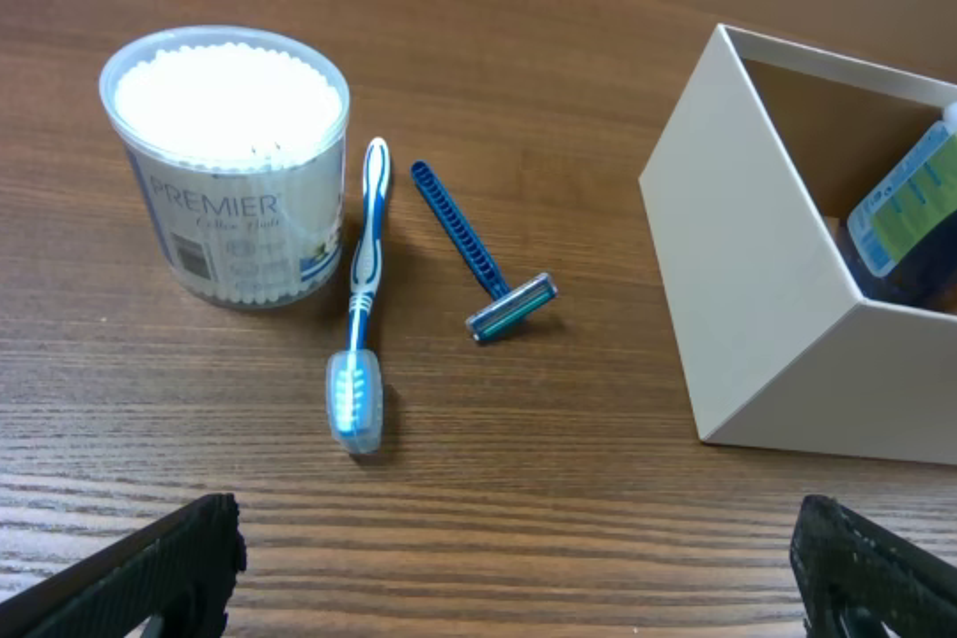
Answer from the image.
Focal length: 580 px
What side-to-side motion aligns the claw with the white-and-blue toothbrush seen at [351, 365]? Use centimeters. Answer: left by 6.2 cm
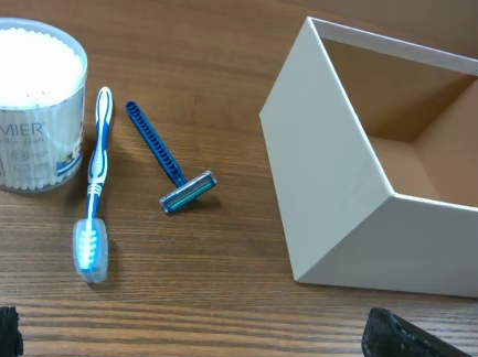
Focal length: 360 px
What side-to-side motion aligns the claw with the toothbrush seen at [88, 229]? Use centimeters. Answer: left by 6.2 cm
